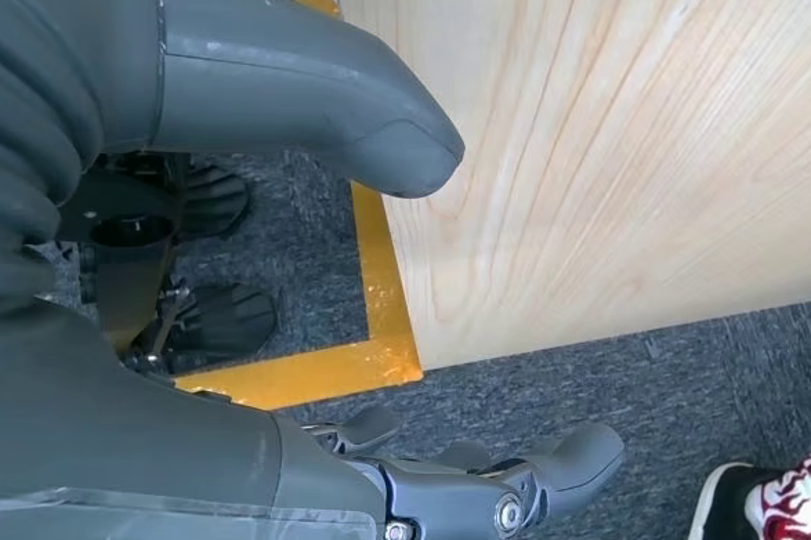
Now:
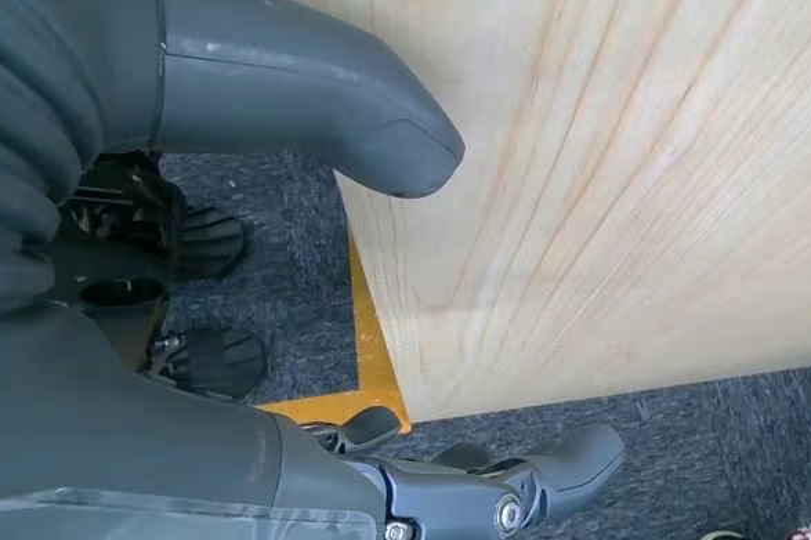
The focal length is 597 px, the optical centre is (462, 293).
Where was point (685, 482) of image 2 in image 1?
[696, 417]
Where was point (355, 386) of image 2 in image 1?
[366, 336]
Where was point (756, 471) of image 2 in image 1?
[766, 404]
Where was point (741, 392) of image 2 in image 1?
[749, 328]
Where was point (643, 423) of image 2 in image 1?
[652, 361]
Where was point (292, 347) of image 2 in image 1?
[301, 301]
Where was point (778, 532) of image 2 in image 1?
[789, 461]
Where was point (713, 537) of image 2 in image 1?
[725, 469]
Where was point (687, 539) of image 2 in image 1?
[699, 472]
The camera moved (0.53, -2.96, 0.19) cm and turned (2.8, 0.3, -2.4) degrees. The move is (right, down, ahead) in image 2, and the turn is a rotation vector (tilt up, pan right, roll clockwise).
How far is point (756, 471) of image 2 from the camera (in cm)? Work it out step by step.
Match in image 1: (766, 404)
Lens distortion: small
Corrected for the turn = (766, 404) rotated by (-2.8, -0.3, 2.4) degrees = (760, 447)
Shift in y = 447 - 471 = -24 px
Pixels from centre = 447 - 293 = 154 px
Depth = (focal length · move down - pixels from centre · move ahead) / shift = (597 · (-2.96) - 154 · 0.19) / (-24) = (-1767.12 - 29.26) / (-24) = -1796.38 / (-24) = 74.8 cm
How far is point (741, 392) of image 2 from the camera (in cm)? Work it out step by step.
Match in image 1: (749, 328)
Lens distortion: small
Corrected for the turn = (749, 328) rotated by (-2.8, -0.3, 2.4) degrees = (744, 369)
Shift in y = 369 - 392 = -23 px
Pixels from centre = 369 - 293 = 76 px
Depth = (focal length · move down - pixels from centre · move ahead) / shift = (597 · (-2.96) - 76 · 0.19) / (-23) = (-1767.12 - 14.44) / (-23) = -1781.56 / (-23) = 77.5 cm
